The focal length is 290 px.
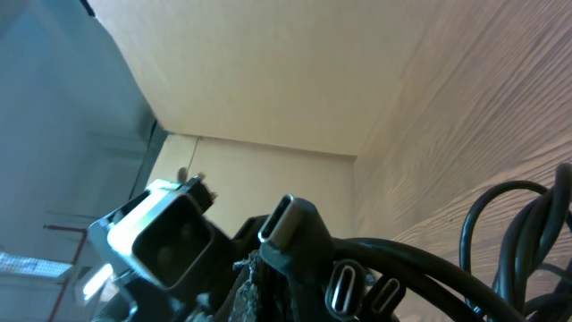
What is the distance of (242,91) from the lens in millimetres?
860

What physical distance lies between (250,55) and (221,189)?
1.774 feet

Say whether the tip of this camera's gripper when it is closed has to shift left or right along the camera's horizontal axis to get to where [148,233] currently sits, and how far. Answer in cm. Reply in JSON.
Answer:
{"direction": "left", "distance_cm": 6.8}

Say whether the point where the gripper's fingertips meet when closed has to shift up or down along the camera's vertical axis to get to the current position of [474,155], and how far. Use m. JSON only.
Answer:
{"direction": "up", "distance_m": 0.041}

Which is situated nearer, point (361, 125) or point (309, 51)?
point (309, 51)

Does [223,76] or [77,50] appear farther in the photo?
[77,50]

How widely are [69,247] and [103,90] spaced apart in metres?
1.713

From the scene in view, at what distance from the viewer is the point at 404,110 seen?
0.691 meters

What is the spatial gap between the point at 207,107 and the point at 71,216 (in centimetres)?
311.8

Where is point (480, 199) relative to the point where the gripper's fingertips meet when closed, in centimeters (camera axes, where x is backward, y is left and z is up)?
(-21.2, -21.0, -0.8)

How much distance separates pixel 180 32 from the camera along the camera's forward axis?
69.3cm

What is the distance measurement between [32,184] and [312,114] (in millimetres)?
3216

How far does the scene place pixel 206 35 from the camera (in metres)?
0.692

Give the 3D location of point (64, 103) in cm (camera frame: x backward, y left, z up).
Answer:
(-292.1, 222.4, 56.8)

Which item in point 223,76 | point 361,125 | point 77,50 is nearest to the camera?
point 223,76

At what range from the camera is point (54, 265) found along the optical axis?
9.793 feet

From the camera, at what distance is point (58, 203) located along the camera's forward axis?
121.09 inches

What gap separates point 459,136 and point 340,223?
656 mm

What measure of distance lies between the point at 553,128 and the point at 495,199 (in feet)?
0.360

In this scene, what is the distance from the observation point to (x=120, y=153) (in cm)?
359.2

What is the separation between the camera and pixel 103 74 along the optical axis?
10.342 feet

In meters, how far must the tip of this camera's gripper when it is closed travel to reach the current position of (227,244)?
0.109

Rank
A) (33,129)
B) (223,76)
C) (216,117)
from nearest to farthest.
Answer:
(223,76), (216,117), (33,129)

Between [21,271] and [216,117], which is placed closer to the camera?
[216,117]

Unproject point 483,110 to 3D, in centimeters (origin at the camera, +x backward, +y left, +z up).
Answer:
(-40.6, -28.1, 6.9)

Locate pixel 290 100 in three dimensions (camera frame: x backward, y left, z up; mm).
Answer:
(-872, -19, 176)

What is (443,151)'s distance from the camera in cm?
50.0
